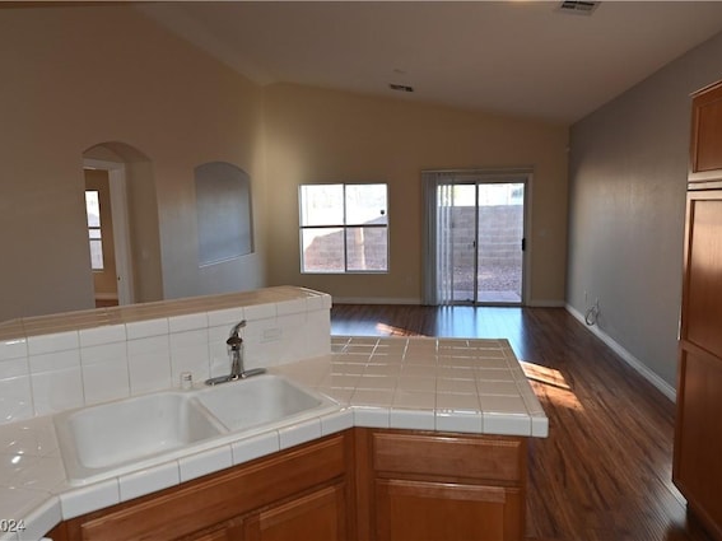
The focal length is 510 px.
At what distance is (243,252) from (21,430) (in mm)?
6228

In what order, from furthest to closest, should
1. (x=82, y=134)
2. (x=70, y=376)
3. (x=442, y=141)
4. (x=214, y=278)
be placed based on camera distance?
(x=442, y=141) > (x=214, y=278) > (x=82, y=134) > (x=70, y=376)

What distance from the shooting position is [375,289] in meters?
8.31

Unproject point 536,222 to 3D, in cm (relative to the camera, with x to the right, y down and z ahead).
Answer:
(267, -73, 771)

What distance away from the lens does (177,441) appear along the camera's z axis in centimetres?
173

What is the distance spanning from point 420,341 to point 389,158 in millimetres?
5984

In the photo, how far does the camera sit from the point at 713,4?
2.92 meters

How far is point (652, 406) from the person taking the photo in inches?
151

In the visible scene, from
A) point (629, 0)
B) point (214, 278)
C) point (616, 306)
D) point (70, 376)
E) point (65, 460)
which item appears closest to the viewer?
point (65, 460)

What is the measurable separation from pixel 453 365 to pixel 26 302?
3.21m

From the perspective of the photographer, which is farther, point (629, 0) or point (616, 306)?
point (616, 306)

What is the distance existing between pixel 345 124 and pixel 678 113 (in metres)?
4.98

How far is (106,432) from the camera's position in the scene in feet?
5.42

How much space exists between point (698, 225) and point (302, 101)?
6.73 meters

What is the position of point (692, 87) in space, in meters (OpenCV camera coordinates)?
(2.44, -1.35, 3.74)

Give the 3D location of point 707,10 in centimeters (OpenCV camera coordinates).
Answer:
(207, -155, 303)

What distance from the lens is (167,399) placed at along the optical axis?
68.7 inches

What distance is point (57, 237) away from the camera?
3.90 metres

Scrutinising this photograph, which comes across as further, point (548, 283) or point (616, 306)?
point (548, 283)

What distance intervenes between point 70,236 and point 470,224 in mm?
5518

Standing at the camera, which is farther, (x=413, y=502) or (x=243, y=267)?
(x=243, y=267)

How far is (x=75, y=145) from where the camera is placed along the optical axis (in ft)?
13.4

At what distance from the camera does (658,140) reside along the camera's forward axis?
4.30 m
